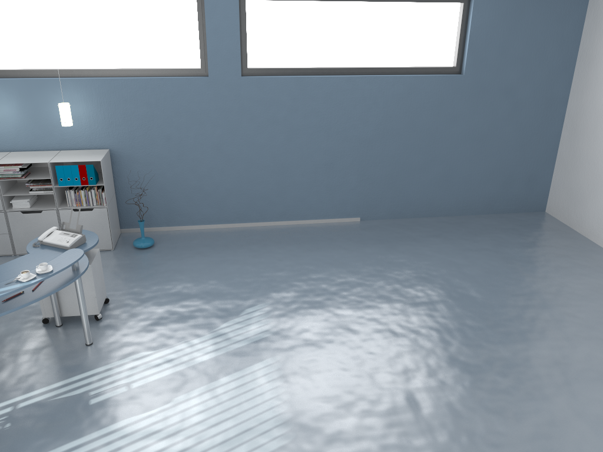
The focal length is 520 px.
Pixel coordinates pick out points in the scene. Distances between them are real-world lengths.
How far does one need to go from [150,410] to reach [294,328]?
1.53 metres

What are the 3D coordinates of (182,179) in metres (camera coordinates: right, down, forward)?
(-1.55, -0.60, 6.82)

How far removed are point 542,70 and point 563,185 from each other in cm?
164

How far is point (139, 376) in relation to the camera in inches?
169

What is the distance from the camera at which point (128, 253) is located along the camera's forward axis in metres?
6.38

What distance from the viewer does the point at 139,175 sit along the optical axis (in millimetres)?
6714

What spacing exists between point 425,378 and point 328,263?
219cm

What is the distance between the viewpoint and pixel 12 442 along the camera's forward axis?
3636mm

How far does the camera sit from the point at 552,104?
23.6 feet

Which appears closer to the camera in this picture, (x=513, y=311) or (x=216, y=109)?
(x=513, y=311)

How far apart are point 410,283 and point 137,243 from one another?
11.0 feet

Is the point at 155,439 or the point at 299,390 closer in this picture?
the point at 155,439

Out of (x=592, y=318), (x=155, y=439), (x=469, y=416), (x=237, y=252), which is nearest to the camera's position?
(x=155, y=439)

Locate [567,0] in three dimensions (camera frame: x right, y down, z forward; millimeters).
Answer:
(3403, -2884, 6669)

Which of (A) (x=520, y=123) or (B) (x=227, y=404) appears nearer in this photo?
(B) (x=227, y=404)

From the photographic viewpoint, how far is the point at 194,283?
573 cm

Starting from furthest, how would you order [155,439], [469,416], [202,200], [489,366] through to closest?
[202,200]
[489,366]
[469,416]
[155,439]

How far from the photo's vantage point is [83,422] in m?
3.82

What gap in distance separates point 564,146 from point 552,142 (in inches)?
6.9

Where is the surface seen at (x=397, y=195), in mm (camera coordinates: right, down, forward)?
(1352, -437, 7376)

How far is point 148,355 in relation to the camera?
455cm

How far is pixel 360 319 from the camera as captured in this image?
5097mm

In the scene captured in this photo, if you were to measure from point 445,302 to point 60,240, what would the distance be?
12.5ft
